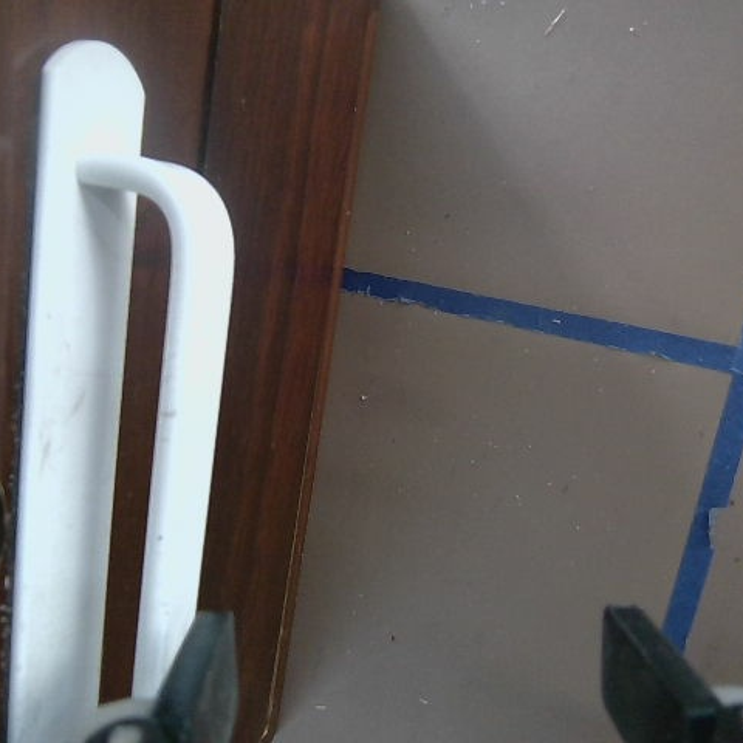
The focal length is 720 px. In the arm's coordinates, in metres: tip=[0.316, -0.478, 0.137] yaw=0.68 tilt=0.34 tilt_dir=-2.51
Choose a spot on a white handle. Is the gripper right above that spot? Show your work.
White handle: pixel (90, 166)
Going straight down, the gripper lands at: (510, 486)
Gap right in the image: about -0.058 m
Gap up in the image: about 0.102 m
Image right, in the arm's axes = (cos(yaw), sin(yaw)) = (cos(0.68), sin(0.68)) = (0.778, 0.629)
Image up, in the arm's axes = (-sin(yaw), cos(yaw)) = (-0.629, 0.778)
Move = gap right * image right + gap up * image up = -0.058 * (0.778, 0.629) + 0.102 * (-0.629, 0.778) = (-0.109, 0.043) m
Target = tip + move = (0.316, -0.478) + (-0.109, 0.043) = (0.207, -0.435) m
Length of the move = sqrt((-0.109)^2 + 0.043^2) = 0.117 m
Lined up (within 0.02 m)? 0.117 >= 0.02, so no
